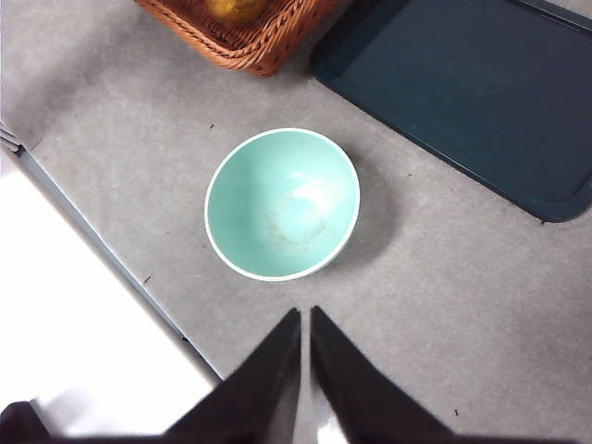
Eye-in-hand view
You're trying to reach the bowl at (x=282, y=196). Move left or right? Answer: Left.
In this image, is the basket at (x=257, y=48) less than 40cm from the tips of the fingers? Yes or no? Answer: Yes.
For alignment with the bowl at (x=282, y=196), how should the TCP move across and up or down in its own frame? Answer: 1.9cm to the left and 4.0cm down.
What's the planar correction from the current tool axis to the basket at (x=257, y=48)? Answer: 3.8cm to the left and 8.0cm up.
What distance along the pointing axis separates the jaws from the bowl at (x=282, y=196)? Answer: 24.4cm.
